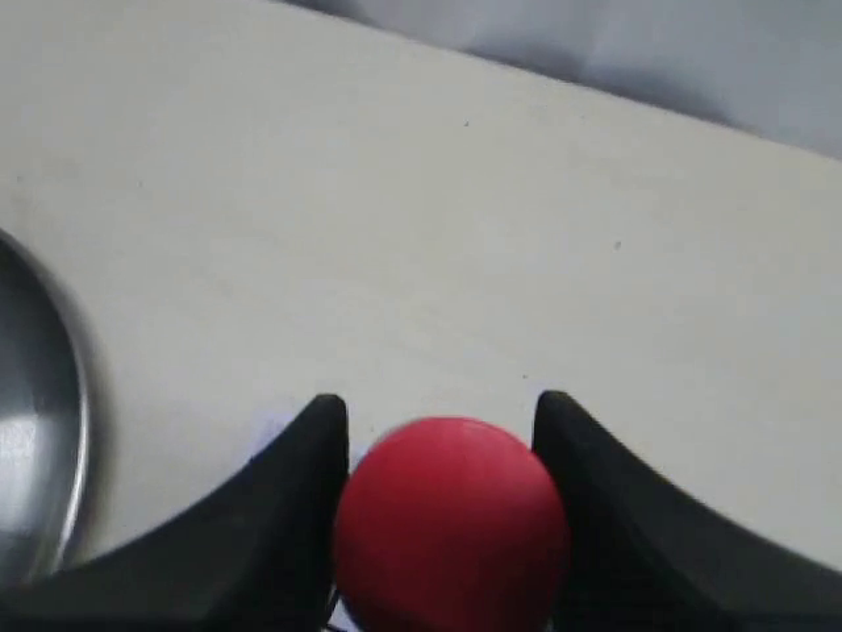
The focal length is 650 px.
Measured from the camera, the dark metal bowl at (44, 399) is 25.7 centimeters away.
